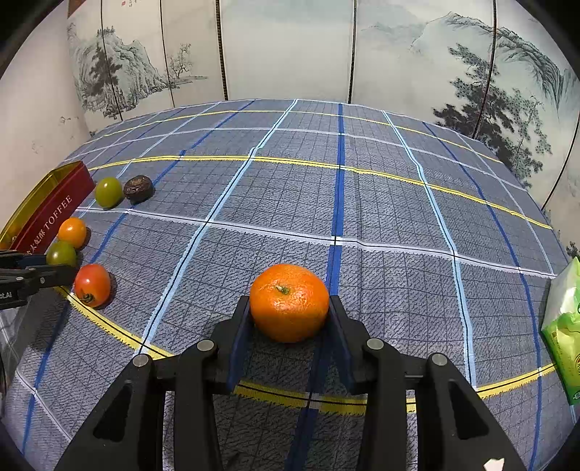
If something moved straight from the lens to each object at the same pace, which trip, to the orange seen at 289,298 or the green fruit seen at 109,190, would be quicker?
The orange

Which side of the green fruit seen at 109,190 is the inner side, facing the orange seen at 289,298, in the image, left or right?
Right

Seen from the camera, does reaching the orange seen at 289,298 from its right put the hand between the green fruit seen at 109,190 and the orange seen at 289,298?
No

